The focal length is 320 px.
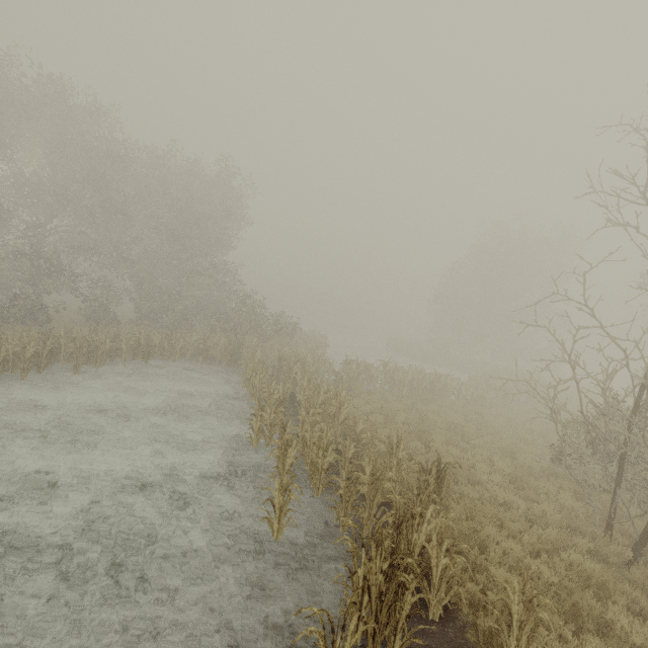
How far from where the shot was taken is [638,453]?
10.1 m

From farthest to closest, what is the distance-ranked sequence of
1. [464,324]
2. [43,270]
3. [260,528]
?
[464,324] → [43,270] → [260,528]

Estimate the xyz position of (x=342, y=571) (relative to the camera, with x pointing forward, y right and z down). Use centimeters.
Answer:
(604, 35, 462)

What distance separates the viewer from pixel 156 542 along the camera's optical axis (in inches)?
240

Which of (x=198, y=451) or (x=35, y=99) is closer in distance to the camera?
(x=198, y=451)

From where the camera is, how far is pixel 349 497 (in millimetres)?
7012

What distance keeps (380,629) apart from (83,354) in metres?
15.4

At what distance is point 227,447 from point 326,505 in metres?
3.83

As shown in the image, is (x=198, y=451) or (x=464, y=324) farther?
(x=464, y=324)

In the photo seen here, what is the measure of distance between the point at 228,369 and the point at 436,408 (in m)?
12.1

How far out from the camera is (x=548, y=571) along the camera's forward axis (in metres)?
6.25

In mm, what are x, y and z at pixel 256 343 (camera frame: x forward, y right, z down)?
(22016, -4575, 1342)

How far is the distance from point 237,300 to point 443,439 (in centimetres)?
2014

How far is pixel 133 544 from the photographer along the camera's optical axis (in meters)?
5.98

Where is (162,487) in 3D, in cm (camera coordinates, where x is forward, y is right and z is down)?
(771, -384, 389)

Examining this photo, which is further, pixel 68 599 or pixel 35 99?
pixel 35 99

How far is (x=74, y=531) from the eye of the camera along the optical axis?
6070 mm

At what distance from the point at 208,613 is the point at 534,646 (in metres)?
4.69

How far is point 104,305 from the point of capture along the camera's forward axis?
23.8 m

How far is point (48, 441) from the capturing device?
8.83 m

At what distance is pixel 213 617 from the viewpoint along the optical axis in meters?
4.88

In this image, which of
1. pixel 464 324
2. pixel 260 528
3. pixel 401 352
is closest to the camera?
pixel 260 528

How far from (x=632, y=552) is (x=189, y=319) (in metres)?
26.6
